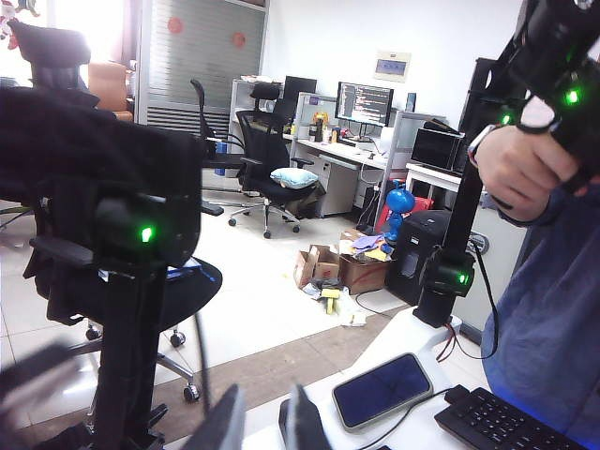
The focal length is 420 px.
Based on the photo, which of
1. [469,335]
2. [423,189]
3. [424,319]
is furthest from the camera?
[423,189]

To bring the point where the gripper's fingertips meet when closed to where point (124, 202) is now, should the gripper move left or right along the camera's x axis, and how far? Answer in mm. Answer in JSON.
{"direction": "left", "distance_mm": 135}

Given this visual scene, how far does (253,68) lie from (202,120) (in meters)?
1.056

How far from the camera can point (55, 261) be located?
136.6 cm

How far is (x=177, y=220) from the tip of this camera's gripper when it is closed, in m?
0.287

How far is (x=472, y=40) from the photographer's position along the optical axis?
3.222 m

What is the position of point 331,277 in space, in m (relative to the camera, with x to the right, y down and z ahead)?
(0.147, 0.326, 2.675)

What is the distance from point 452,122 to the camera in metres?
3.395

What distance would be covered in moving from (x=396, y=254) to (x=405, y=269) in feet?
0.375

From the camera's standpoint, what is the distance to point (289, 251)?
323.2cm

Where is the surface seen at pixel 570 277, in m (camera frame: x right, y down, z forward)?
(0.358, 0.069, 0.583)

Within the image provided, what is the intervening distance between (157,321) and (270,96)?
396.7 cm

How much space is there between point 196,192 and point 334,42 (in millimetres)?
4316

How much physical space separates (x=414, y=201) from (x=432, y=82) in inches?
45.19

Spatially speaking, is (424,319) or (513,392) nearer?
(513,392)

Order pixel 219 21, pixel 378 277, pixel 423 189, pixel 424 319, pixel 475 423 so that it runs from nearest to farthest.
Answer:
pixel 475 423 → pixel 424 319 → pixel 378 277 → pixel 423 189 → pixel 219 21

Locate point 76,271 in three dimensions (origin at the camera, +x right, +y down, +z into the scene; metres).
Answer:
(-0.758, 0.148, 1.401)

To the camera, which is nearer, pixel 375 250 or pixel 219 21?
pixel 375 250

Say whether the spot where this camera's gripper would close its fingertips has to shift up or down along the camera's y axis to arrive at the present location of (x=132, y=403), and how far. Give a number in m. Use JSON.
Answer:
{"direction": "down", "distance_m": 0.129}

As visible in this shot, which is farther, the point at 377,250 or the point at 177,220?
the point at 377,250

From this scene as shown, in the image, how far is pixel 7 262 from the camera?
2.532 metres

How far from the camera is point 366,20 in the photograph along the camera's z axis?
3966 mm

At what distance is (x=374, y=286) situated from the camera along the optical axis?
275.9 centimetres

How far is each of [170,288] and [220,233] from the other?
187.0cm

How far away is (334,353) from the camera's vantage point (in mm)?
2095

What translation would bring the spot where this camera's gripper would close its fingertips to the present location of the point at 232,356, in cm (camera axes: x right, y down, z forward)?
(-33.9, 56.0, 185.9)

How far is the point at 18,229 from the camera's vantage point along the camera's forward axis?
2970 mm
